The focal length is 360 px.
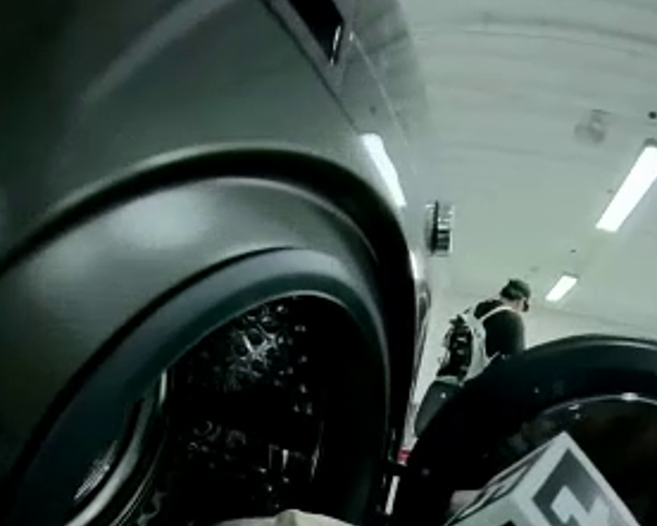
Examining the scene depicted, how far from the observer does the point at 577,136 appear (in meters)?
2.062

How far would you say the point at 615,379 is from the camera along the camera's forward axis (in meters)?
0.293

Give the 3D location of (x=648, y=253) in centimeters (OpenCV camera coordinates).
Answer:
(367.4, -42.4, 352.5)

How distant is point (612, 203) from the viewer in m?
2.545

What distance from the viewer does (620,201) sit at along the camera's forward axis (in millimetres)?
2479

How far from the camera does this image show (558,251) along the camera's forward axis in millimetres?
4429

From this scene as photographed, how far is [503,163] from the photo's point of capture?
323.9 centimetres

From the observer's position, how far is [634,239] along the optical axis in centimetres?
343.5

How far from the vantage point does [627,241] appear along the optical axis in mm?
3551

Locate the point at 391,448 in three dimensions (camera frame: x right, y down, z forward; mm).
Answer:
(75, 212, 376)

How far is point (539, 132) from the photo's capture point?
8.886 ft

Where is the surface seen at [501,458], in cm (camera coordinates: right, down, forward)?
(19.6, 20.4, 33.2)
